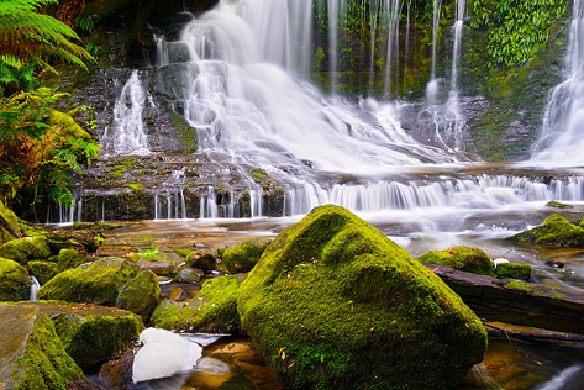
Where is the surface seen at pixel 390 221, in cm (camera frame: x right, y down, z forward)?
(136, 37, 743)

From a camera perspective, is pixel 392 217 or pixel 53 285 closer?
pixel 53 285

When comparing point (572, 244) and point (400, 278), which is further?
point (572, 244)

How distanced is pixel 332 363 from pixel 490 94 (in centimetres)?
1171

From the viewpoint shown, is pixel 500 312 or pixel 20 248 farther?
pixel 20 248

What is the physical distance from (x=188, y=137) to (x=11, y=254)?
5809 mm

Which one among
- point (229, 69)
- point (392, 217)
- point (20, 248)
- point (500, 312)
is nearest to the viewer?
point (500, 312)

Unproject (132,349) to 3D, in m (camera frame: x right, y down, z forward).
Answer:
(-0.97, 0.94, 2.98)

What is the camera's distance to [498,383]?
9.94 feet

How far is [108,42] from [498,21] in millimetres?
9605

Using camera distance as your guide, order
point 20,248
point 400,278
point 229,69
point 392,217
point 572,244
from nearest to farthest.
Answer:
point 400,278 → point 20,248 → point 572,244 → point 392,217 → point 229,69

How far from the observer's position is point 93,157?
7846 mm

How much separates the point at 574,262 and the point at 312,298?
402 centimetres

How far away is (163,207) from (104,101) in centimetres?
414

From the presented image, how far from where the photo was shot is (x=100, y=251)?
17.3 feet

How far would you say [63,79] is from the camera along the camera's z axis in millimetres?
10350

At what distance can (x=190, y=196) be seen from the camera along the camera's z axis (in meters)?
7.39

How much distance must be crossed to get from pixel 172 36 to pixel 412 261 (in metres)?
11.0

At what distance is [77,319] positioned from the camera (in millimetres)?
2795

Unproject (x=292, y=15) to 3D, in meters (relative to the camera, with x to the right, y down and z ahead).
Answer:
(-0.04, -4.60, 13.02)

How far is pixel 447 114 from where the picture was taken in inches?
502

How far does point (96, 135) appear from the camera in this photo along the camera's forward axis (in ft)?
30.7

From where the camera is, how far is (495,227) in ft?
23.7
